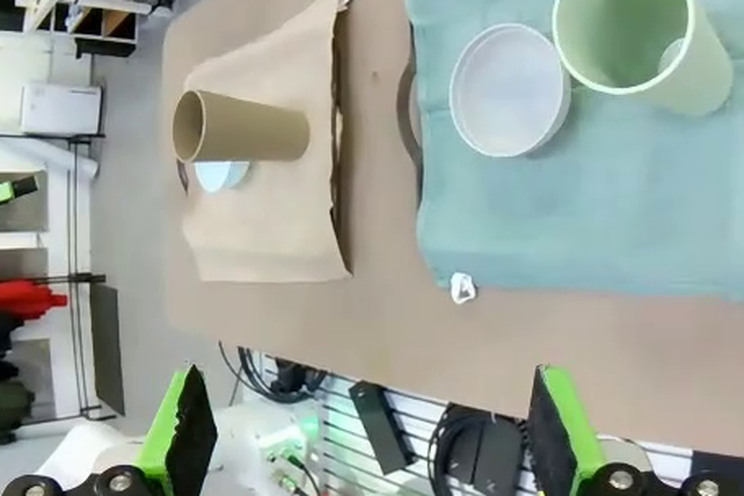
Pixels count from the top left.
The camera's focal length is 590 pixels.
(1) Is the width of the brown cup at (214, 126) above 34 mm?
Solution: yes
(2) Let me know the depth of the tall pale green handleless cup at (635, 36). No need to be exact. Answer in a sentence.
Solution: It's 378 mm away.
(3) I'd like the real length of the brown cup at (214, 126), please. No need to be exact. Answer in a sentence.
Solution: My estimate is 171 mm.
